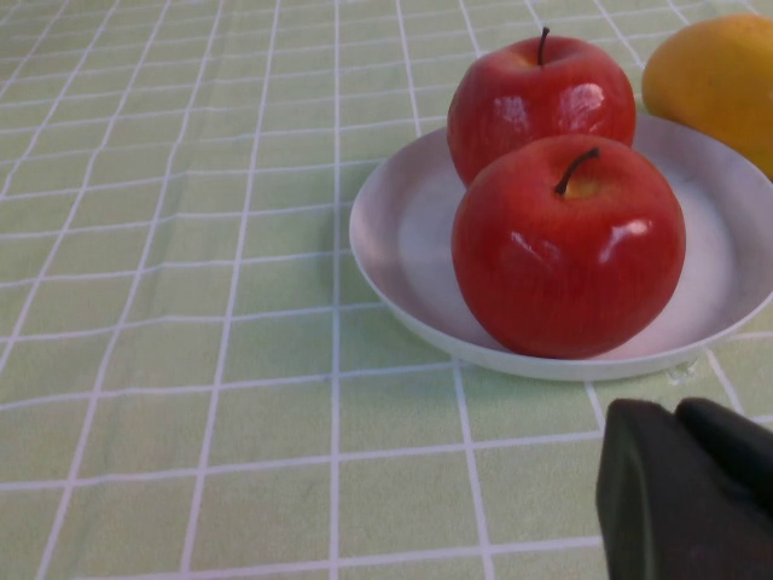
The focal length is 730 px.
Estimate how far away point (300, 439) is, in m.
0.266
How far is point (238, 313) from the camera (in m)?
0.320
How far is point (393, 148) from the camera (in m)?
0.410
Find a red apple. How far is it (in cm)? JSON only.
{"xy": [568, 241], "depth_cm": 23.1}
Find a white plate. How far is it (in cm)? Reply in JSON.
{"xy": [406, 202], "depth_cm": 35.9}
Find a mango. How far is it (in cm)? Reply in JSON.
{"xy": [707, 79], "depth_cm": 34.2}
